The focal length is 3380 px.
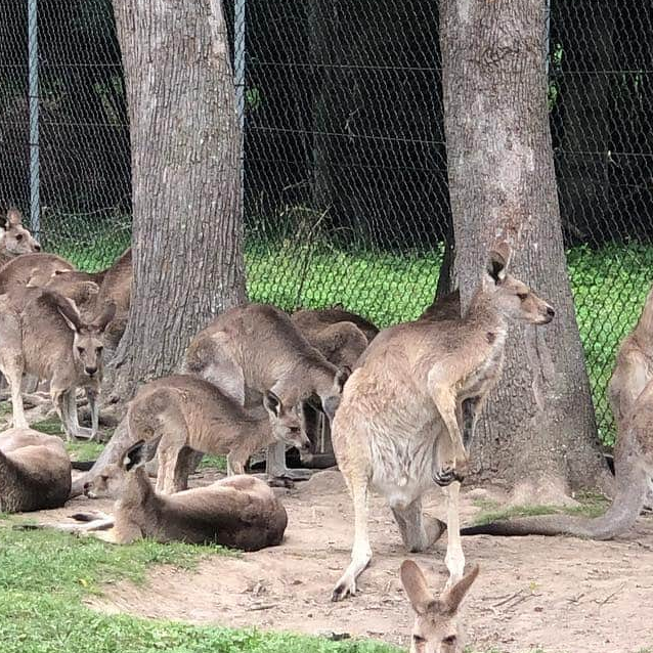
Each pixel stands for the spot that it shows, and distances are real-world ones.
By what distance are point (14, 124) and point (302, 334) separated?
9455mm

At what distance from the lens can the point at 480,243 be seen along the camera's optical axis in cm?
1816

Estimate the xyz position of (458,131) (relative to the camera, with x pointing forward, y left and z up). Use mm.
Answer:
(18182, -708, 1050)

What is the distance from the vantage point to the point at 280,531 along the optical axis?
56.7 feet

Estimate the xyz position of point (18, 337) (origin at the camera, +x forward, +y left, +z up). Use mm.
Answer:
(22393, 2040, -71)

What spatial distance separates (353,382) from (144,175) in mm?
5673

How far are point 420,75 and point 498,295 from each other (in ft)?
34.9

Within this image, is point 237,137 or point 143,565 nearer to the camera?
point 143,565

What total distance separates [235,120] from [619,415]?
154 inches

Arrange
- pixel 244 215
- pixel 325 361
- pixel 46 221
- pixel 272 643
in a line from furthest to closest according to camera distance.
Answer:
pixel 46 221, pixel 244 215, pixel 325 361, pixel 272 643

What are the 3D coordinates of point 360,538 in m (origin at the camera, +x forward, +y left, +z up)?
(15.83, -0.16, -1.00)

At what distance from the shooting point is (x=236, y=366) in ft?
67.5

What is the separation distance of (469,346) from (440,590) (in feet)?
5.24

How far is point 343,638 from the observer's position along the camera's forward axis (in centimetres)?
1409

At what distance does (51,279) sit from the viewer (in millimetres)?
24866

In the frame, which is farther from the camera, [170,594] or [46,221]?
[46,221]

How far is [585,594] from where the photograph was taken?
48.9 ft

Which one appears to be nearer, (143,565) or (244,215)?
(143,565)

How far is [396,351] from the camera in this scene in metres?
16.4

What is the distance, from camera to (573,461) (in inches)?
726

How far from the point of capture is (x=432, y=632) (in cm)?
1160

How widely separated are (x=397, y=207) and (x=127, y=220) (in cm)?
553

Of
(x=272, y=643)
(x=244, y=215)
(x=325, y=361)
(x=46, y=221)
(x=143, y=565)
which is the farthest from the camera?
(x=46, y=221)
